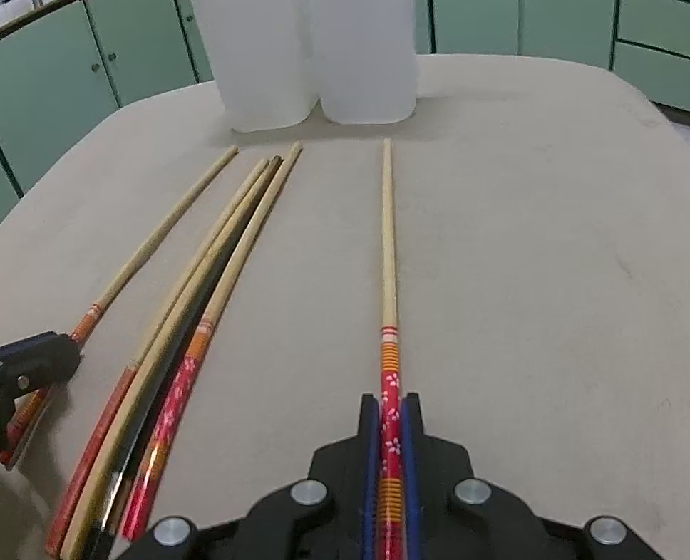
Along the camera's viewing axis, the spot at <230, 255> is 20 cm out.
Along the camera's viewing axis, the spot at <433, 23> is 156 cm out.
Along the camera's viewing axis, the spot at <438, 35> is 159 cm out.
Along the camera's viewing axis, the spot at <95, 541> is 11 cm out.
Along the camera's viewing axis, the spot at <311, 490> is 8 cm out.
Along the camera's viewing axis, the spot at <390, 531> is 10 cm out.
